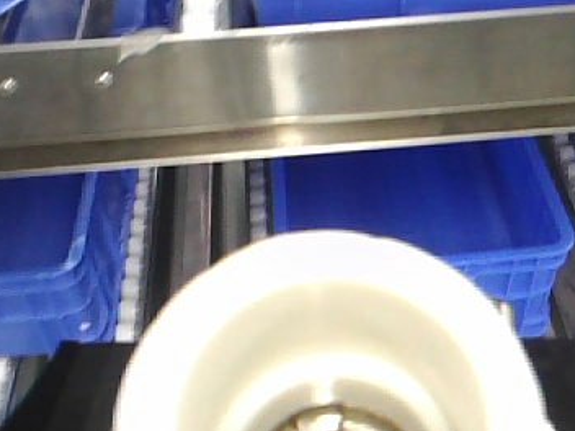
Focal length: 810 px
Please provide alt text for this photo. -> A round white cup-shaped object is held in front of blue plastic bins and a horizontal metal bar.
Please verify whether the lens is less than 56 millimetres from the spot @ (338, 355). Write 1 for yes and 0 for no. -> 0
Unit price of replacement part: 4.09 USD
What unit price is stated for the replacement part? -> 4.09 USD
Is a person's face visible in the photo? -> No, it is not.
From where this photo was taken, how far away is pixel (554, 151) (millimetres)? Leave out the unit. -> 1174
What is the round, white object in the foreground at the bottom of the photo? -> A suction cup
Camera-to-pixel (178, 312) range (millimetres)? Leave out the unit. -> 98
